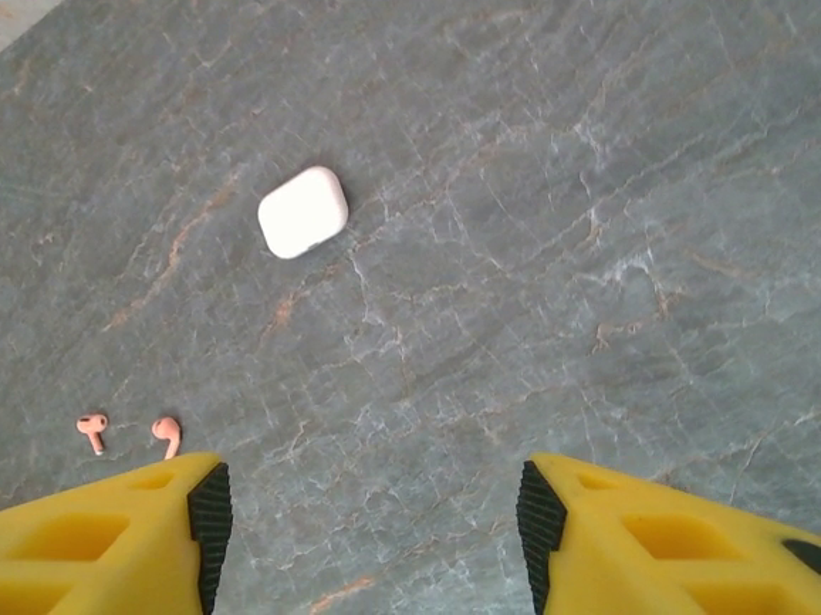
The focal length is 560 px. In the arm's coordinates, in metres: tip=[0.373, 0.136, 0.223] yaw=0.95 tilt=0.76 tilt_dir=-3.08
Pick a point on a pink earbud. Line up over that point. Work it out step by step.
Pink earbud: at (165, 429)
Going straight down, the gripper lands at: (592, 380)
Error right in the picture ≈ -0.285 m
Error up in the picture ≈ -0.045 m
Picture right, in the arm's axes = (cos(yaw), sin(yaw)) = (cos(0.95), sin(0.95)) = (0.582, 0.813)
Picture up, in the arm's axes = (-sin(yaw), cos(yaw)) = (-0.813, 0.582)
Move = error right * picture right + error up * picture up = -0.285 * (0.582, 0.813) + (-0.045) * (-0.813, 0.582) = (-0.129, -0.258) m
New position = tip + move = (0.373, 0.136) + (-0.129, -0.258) = (0.244, -0.122) m
Distance to move = sqrt((-0.129)^2 + (-0.258)^2) = 0.288 m
Lined up already (within 0.02 m)? 0.288 >= 0.02, so no
